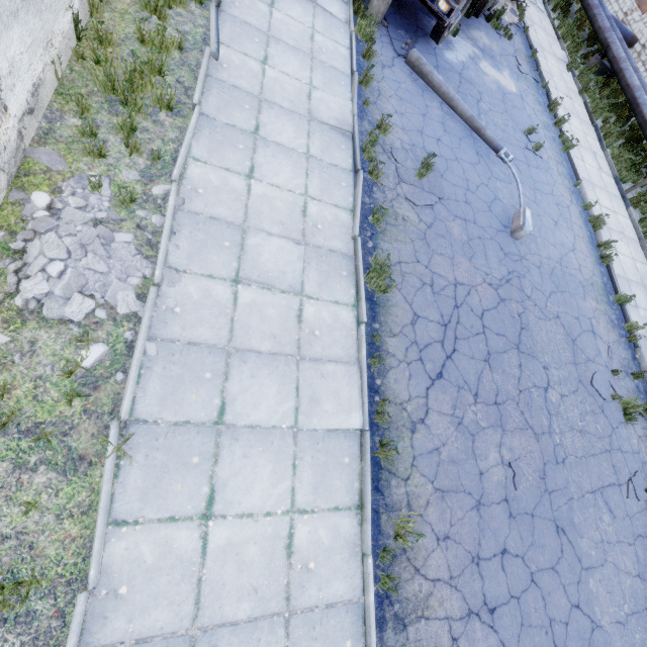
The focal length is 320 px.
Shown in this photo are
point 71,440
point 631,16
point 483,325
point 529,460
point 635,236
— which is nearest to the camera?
point 71,440

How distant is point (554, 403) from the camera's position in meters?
6.84

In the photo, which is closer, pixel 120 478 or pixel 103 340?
pixel 120 478

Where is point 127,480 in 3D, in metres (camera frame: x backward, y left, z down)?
(-3.47, 2.10, 1.69)

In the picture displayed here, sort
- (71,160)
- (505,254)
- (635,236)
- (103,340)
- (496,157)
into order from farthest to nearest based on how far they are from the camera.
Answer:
(635,236) > (496,157) > (505,254) > (71,160) > (103,340)

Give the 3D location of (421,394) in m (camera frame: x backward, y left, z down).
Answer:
(-5.46, -1.65, 1.20)

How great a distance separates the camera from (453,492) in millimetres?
5102

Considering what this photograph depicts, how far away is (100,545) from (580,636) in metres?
7.24

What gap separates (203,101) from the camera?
18.3 feet

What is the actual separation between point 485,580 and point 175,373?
541 centimetres

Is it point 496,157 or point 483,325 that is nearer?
point 483,325

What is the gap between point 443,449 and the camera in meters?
5.29

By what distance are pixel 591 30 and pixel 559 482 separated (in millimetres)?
26430

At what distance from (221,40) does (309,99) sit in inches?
75.6

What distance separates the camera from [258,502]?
3.92 metres

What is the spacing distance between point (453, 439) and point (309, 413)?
8.66 feet

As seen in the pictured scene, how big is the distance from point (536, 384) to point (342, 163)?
6.11 metres

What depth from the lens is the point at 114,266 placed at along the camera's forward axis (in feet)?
13.5

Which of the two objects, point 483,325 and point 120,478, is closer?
point 120,478

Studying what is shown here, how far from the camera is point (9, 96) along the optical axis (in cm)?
364

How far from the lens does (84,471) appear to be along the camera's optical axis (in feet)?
11.0

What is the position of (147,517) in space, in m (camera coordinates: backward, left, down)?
(-3.44, 1.87, 2.06)

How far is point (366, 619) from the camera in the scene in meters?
3.94
